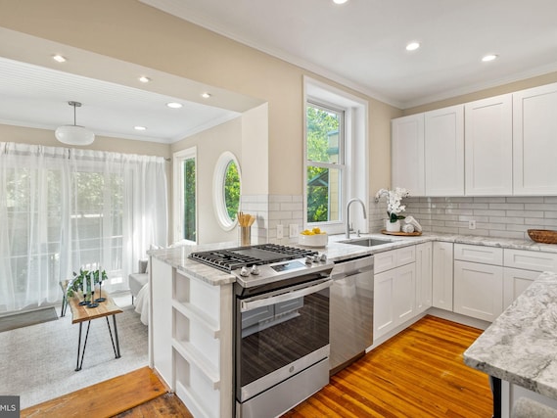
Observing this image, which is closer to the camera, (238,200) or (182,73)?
(182,73)

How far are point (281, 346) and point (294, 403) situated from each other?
417mm

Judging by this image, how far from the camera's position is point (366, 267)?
2.42m

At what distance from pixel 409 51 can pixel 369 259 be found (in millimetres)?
1873

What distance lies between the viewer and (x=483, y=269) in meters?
2.99

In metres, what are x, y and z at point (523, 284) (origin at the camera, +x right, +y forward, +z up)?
(2.22, 2.78, -0.69)

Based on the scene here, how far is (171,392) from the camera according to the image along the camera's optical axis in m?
1.98

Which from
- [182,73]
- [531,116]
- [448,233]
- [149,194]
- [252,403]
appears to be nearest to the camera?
[252,403]

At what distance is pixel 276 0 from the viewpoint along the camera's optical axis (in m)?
1.91

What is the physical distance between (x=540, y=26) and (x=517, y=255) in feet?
6.17

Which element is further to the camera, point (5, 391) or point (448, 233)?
point (448, 233)

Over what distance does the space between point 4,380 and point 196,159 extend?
3.37 metres

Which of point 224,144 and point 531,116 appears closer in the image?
point 531,116

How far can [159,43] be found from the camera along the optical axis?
188 cm

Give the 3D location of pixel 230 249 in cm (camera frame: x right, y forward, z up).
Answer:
(-37, 222, -31)

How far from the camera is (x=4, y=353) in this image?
2.78 meters

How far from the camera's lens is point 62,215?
4243 mm

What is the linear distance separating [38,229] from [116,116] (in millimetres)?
1980

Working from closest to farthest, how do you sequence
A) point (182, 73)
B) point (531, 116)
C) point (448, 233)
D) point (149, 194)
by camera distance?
point (182, 73)
point (531, 116)
point (448, 233)
point (149, 194)

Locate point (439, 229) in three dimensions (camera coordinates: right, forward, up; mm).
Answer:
(2025, 3814, -262)

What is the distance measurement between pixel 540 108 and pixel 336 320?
2.75 m

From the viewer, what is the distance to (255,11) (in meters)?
2.01

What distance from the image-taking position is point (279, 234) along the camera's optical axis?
2605 mm
